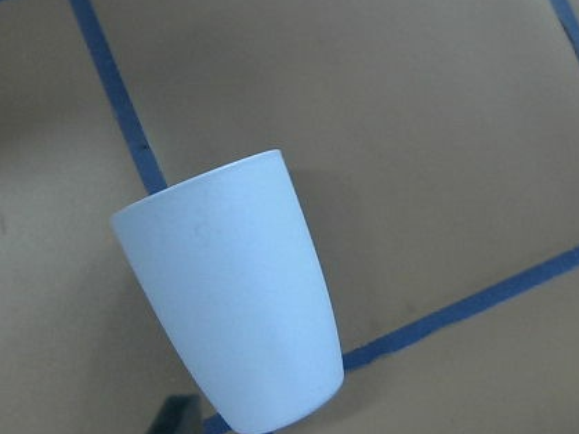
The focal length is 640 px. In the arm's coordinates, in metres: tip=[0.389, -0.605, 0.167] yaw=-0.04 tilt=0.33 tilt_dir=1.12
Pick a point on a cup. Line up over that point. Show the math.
Cup: pixel (219, 248)
Going straight down, the gripper lands at: (340, 364)
Offset right in the image ~ -0.050 m
Offset up in the image ~ 0.047 m
Image right, in the arm's axes = (cos(yaw), sin(yaw)) = (cos(-0.04), sin(-0.04)) = (0.999, -0.040)
Image up, in the arm's axes = (-sin(yaw), cos(yaw)) = (0.040, 0.999)
Move = offset right * image right + offset up * image up = -0.050 * (0.999, -0.040) + 0.047 * (0.040, 0.999) = (-0.048, 0.049) m
New position = tip + move = (0.389, -0.605) + (-0.048, 0.049) = (0.341, -0.556) m
Distance to move = sqrt((-0.048)**2 + 0.049**2) = 0.069 m
Lined up to begin with (within 0.02 m)? 0.069 >= 0.02, so no
